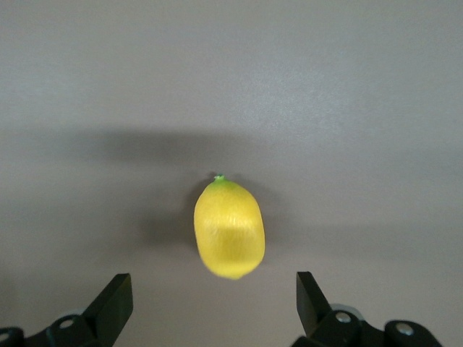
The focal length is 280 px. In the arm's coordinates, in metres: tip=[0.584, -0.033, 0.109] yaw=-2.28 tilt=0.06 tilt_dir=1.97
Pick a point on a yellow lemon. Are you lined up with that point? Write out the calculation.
Yellow lemon: at (229, 228)
Spot straight below the gripper: (221, 236)
Gap right in the image ≈ 0.007 m
Gap up in the image ≈ 0.006 m
Image right, in the arm's axes = (cos(yaw), sin(yaw)) = (cos(-2.28), sin(-2.28)) = (-0.651, -0.759)
Image up, in the arm's axes = (-sin(yaw), cos(yaw)) = (0.759, -0.651)
Move = gap right · image right + gap up · image up = 0.007 · (-0.651, -0.759) + 0.006 · (0.759, -0.651) = (0.000, -0.009) m
Goal = tip + move = (0.584, -0.033) + (0.000, -0.009) = (0.584, -0.042) m
Distance to move = √(0.000² + (-0.009)²) = 0.009 m
Lined up (within 0.02 m)? 0.009 < 0.02, so yes
